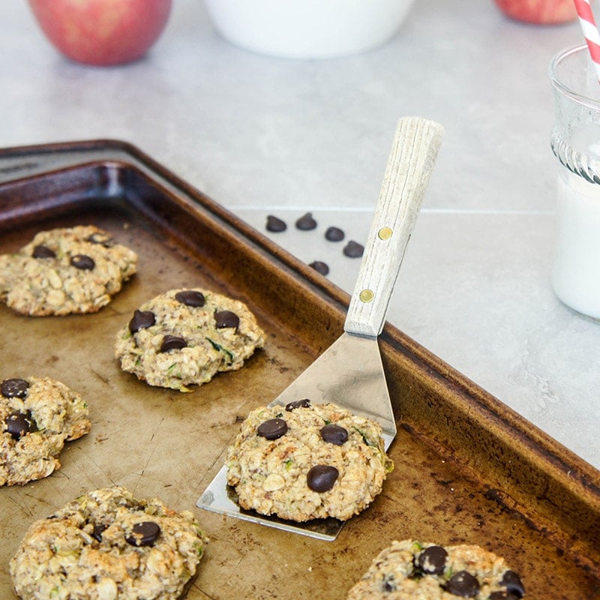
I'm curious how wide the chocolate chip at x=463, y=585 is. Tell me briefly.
Somewhere near 0.011 meters.
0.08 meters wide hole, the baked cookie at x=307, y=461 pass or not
yes
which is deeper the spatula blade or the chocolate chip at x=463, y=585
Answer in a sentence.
The spatula blade, it's more distant.
